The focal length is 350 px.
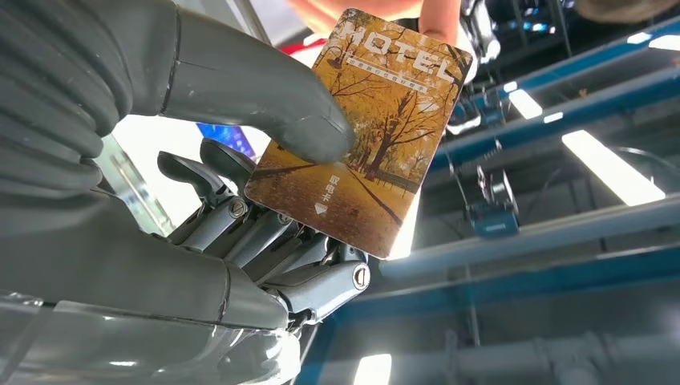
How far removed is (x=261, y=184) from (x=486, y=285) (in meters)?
2.203

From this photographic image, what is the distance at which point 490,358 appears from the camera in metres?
1.798

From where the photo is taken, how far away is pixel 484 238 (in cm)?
219.2

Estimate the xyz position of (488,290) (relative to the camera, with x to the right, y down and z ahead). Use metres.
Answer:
(0.897, 0.566, 2.065)

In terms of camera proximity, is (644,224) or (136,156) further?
(136,156)

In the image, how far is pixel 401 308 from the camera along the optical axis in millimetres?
2315

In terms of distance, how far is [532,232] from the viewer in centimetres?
211.4

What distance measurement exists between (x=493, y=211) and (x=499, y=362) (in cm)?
81.8

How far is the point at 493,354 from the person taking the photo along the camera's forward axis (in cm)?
181.1

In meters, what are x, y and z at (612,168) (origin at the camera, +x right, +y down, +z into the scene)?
(1.818, -0.184, 2.276)

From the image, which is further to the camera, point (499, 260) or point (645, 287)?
point (499, 260)

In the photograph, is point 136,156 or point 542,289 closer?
point 542,289

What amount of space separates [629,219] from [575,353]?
33.61 inches

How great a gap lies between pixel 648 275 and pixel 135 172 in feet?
10.840

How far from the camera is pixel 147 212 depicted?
2.647 metres

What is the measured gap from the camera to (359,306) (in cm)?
243.5

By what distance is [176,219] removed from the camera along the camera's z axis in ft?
8.975

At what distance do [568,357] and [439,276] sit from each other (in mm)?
875

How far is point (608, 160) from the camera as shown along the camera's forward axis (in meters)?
2.358

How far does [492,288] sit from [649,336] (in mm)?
707

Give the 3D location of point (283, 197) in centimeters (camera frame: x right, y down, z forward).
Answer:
(-2.0, 0.0, 12.4)
